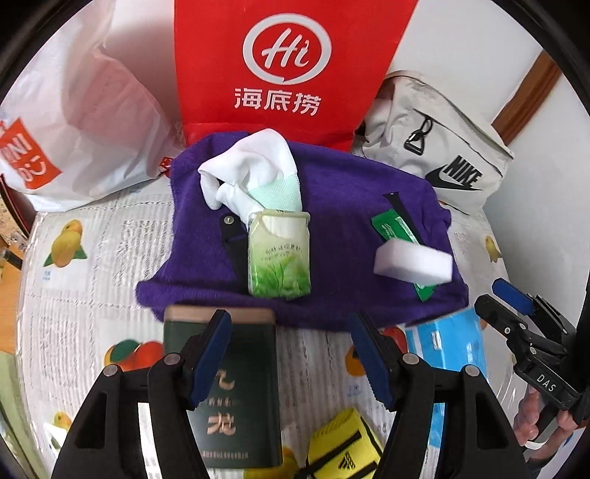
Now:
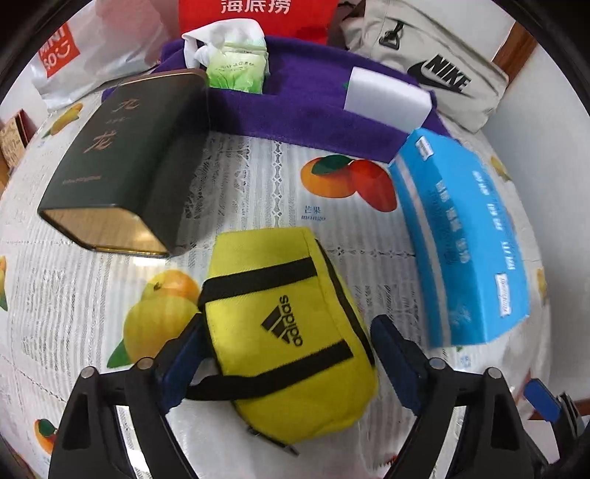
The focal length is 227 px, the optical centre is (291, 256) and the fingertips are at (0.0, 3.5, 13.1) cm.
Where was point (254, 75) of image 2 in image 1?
[303, 265]
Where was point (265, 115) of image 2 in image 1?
[316, 317]
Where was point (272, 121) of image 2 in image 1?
[322, 320]
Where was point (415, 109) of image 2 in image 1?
[436, 279]
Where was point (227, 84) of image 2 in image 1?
[276, 276]
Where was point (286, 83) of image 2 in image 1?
[319, 231]
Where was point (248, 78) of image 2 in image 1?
[297, 271]
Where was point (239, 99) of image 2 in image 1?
[296, 311]
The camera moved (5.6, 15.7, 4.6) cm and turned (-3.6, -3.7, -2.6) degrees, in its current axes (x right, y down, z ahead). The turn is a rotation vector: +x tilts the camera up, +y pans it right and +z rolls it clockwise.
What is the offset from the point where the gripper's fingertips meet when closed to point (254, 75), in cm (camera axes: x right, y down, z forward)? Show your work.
Match in image 1: (303, 265)
Lens distortion: too large to triangulate
Depth ≈ 15.3 cm
Right of the camera ≈ -3.2 cm
Down from the camera ≈ -16.2 cm
From the fingertips = (right, down, depth) - fingertips = (-3.2, -16.2, 15.3) - (0.0, 3.5, 13.1) = (-3.2, -19.7, 2.2) cm
Would the fingertips close on that exact spot? no
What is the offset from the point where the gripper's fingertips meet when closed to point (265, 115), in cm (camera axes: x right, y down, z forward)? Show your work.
Match in image 1: (316, 317)
Lens distortion: too large to triangulate
Depth ≈ 14.9 cm
Right of the camera ≈ -2.0 cm
Down from the camera ≈ -10.8 cm
From the fingertips = (right, down, depth) - fingertips = (-2.0, -10.8, 14.9) - (0.0, 3.5, 13.1) = (-2.0, -14.3, 1.8) cm
Would the fingertips close on that exact spot? no
